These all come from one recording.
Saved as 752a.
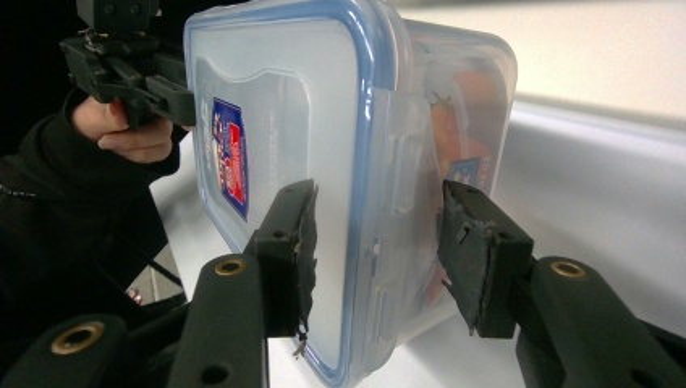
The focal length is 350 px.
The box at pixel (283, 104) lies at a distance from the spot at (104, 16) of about 24 cm.
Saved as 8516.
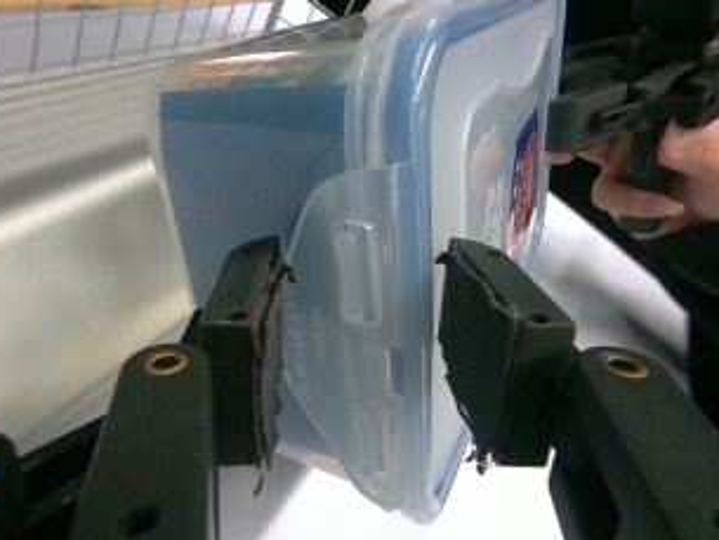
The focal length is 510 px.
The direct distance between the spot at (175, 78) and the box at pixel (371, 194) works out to 6 cm.
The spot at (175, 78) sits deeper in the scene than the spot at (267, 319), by 4 cm.
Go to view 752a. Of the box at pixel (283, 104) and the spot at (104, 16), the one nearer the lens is the box at pixel (283, 104).
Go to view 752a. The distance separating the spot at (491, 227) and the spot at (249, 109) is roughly 12 cm.
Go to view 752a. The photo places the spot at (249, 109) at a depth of 15 cm.
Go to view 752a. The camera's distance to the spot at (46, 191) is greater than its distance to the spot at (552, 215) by 16 cm.
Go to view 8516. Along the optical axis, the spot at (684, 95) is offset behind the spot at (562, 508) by 17 cm.
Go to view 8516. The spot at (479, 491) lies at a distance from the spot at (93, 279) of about 20 cm.
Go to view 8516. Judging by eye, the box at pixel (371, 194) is 10 cm from the camera.
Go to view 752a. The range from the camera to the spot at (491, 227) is 8 cm.
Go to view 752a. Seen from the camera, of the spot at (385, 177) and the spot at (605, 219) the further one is the spot at (605, 219).
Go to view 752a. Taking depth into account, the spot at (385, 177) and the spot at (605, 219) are 14 cm apart.
